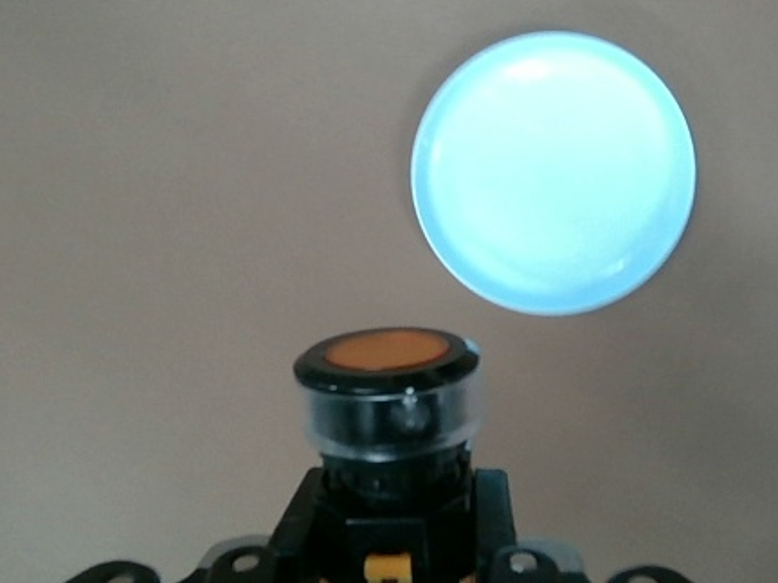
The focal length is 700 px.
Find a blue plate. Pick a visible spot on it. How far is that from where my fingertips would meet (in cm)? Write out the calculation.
Where the fingertips would meet: pixel (403, 532), depth: about 16.4 cm
Blue plate: pixel (555, 171), depth: about 47.5 cm
Forward = object depth - fingertip depth = 47.5 - 16.4 = 31.1 cm
Right of the fingertips: about 8.4 cm
Down from the fingertips: about -12.8 cm
Distance = sqrt(forward^2 + right^2 + down^2) = sqrt(31.1^2 + 8.4^2 + (-12.8)^2) = 34.7 cm
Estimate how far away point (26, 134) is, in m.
0.53
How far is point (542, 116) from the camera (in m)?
0.47
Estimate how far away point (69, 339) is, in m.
0.56
